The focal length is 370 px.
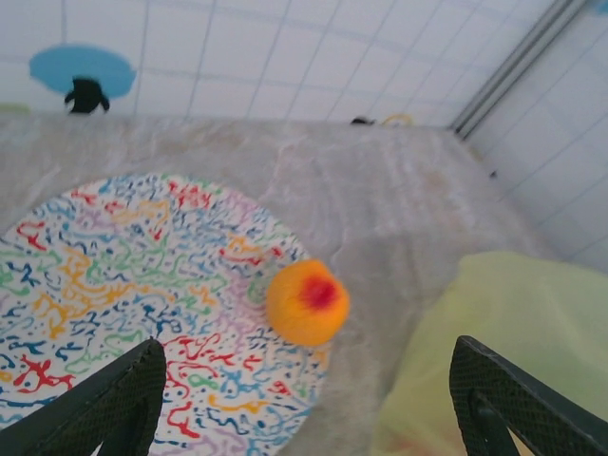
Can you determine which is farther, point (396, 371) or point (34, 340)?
point (396, 371)

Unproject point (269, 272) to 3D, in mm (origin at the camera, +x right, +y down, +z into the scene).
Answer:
(-30, 38, 335)

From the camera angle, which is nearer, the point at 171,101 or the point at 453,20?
the point at 171,101

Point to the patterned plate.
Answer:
(114,275)

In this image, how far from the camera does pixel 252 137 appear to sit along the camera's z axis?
1.470 feet

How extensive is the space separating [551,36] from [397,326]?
0.537m

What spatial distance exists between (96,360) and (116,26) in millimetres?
292

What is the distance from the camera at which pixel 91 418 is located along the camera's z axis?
0.064m

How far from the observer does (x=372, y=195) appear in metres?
0.473

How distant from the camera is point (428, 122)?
0.684 metres

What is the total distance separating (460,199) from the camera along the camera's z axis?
54.9cm

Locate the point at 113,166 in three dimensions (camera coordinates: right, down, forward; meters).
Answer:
(-0.176, -0.059, 0.344)

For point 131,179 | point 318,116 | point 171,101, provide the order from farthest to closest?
point 318,116 → point 171,101 → point 131,179

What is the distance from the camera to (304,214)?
40.5 centimetres

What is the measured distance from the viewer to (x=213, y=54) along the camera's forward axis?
0.403 meters

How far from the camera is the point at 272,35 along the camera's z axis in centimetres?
41.3

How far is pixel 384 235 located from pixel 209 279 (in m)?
0.217

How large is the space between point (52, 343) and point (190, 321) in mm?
88
